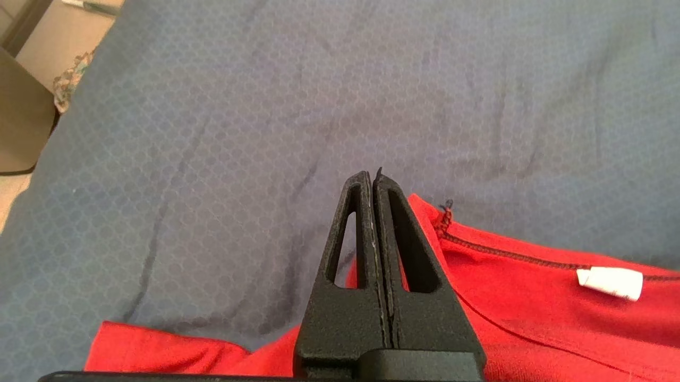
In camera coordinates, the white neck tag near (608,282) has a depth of 17 cm.
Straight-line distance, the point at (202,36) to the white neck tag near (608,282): 26 cm.
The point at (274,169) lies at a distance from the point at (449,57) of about 14 cm.
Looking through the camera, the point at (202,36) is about 21 cm away.
